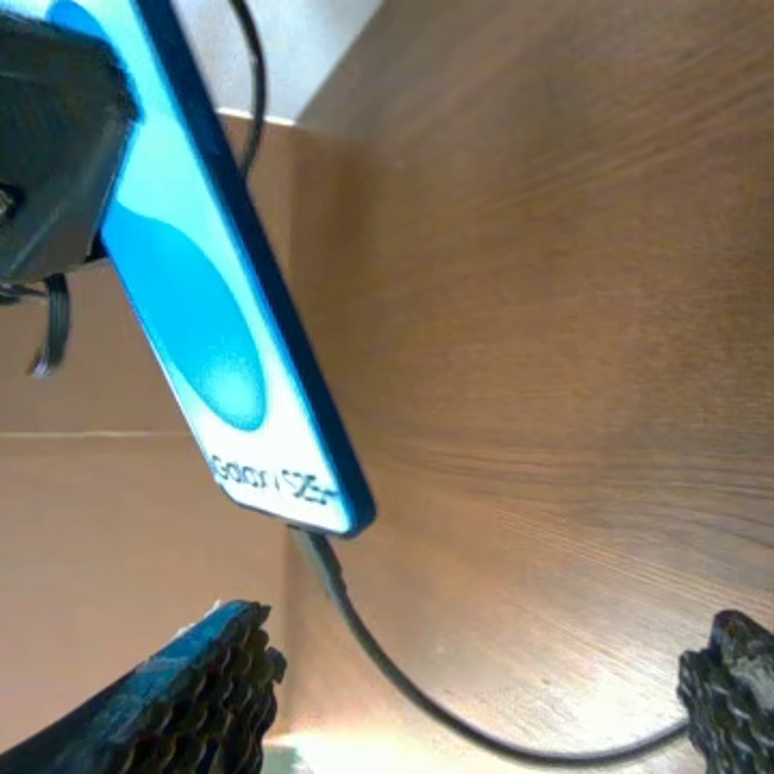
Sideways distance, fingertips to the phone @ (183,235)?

Looks like 6.7 centimetres left.

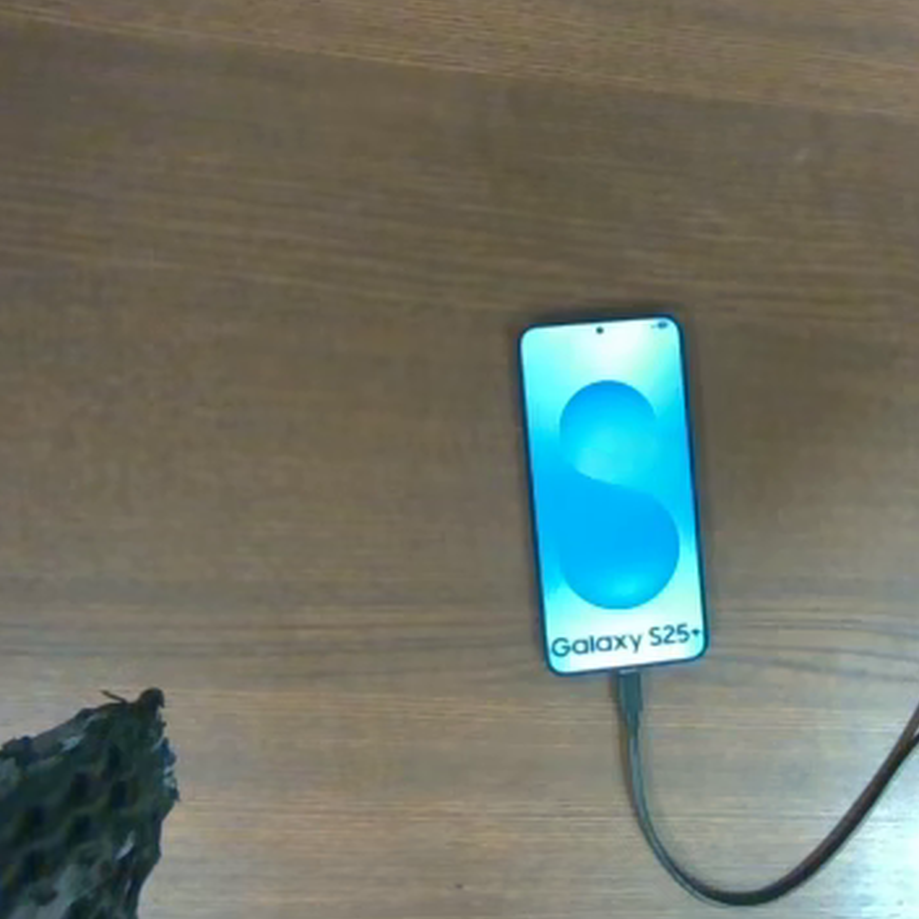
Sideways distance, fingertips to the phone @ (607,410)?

Looks like 1.6 centimetres right.

